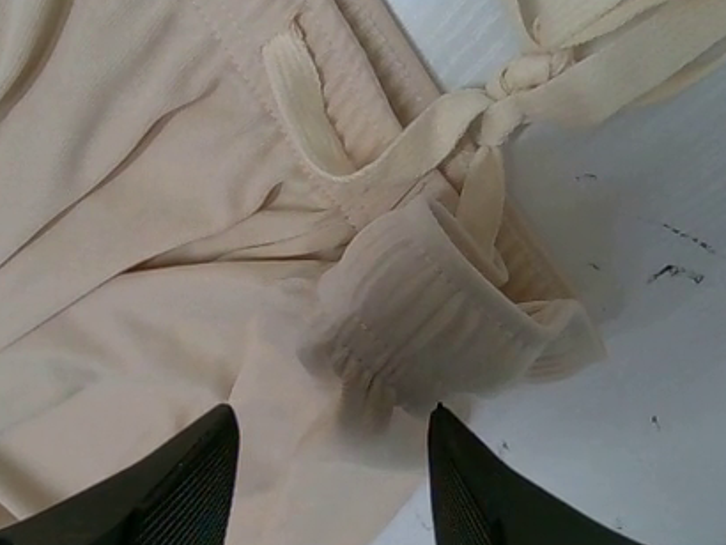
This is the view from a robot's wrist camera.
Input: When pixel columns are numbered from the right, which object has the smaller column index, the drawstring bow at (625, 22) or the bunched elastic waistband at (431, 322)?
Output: The drawstring bow
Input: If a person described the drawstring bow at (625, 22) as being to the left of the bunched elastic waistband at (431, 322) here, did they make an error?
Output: Yes
